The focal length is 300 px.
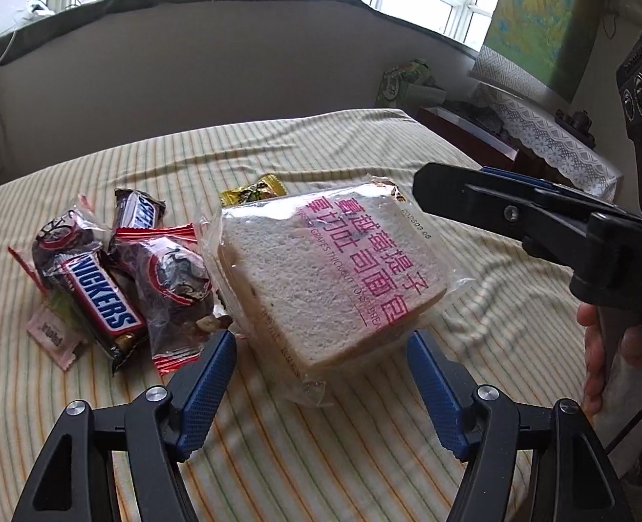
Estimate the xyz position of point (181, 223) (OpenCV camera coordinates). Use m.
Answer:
(-0.095, -0.025, 0.189)

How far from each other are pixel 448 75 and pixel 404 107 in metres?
0.335

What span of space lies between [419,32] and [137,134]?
0.861 metres

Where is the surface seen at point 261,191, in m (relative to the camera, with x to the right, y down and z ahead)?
(-0.043, -0.050, 0.213)

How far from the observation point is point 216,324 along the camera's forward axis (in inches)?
4.98

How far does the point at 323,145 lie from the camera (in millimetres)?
301

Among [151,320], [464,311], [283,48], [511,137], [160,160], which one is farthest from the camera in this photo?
[511,137]

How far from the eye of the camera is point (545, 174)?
0.947 m

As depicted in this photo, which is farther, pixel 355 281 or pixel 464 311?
pixel 464 311

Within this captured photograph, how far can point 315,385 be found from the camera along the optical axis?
0.102 m

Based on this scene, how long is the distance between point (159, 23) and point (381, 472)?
75.2 centimetres

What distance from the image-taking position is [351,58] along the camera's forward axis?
2.294ft

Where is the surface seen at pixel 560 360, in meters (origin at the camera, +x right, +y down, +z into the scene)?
(0.179, 0.076, 0.163)

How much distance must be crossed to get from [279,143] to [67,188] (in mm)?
214

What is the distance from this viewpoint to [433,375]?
0.087 meters

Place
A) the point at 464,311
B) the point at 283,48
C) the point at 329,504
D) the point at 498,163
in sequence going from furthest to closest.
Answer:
the point at 498,163
the point at 283,48
the point at 464,311
the point at 329,504

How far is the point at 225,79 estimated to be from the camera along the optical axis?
1.921ft

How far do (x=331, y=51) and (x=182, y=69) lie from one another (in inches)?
15.13

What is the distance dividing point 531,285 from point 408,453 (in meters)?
0.182

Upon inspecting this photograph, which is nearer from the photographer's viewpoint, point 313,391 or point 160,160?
point 313,391

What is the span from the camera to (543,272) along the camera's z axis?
221mm

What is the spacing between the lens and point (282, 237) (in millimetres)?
129

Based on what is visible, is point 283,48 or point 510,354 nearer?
point 510,354
